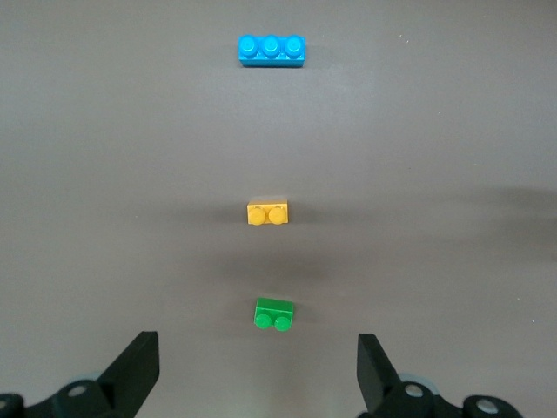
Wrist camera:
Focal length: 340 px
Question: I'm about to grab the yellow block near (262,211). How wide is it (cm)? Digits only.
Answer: 3.4

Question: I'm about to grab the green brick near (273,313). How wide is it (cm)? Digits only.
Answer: 4.5

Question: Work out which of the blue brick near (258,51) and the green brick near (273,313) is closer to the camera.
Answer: blue brick

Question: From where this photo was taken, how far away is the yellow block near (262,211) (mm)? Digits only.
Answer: 513

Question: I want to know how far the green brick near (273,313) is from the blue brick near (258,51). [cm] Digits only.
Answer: 40.0

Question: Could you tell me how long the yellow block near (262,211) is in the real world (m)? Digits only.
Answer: 0.061

